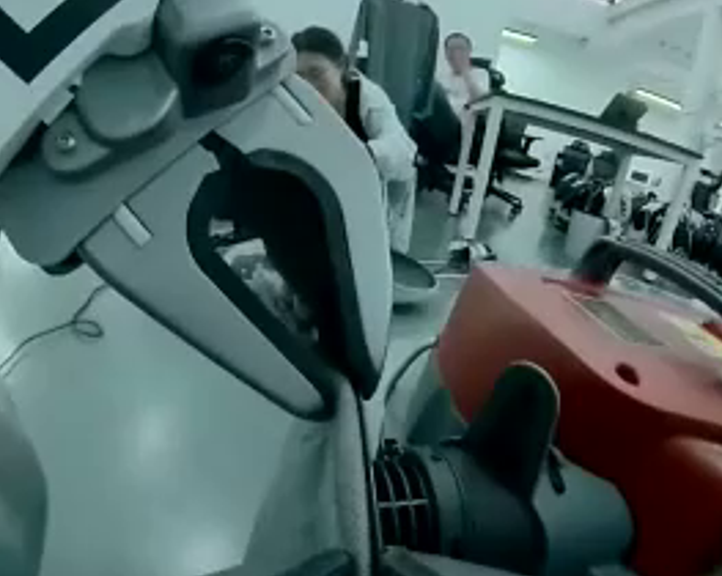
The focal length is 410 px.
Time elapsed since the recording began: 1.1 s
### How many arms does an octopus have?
An octopus has eight arms.

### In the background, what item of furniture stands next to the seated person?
A table

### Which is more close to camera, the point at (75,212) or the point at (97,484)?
the point at (75,212)

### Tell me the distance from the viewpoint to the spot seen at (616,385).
6 in

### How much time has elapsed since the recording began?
1.1 seconds have elapsed since the recording began.

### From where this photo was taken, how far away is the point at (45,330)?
36 in

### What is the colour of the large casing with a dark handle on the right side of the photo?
Red

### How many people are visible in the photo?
Two people are visible in the photo.

